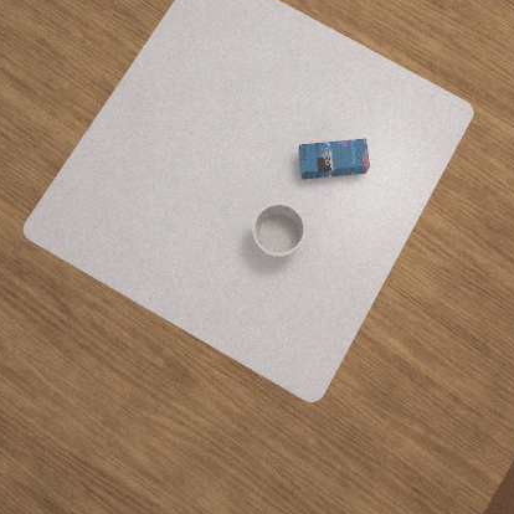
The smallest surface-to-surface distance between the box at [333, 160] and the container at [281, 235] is 4 centimetres.
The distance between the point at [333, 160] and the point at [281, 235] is 9 centimetres.
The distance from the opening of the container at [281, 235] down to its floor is 4 centimetres.
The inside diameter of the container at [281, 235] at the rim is 5 centimetres.
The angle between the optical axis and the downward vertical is 7 deg.
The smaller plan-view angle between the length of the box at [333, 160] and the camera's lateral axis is 5 deg.
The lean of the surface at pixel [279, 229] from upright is 90 deg.
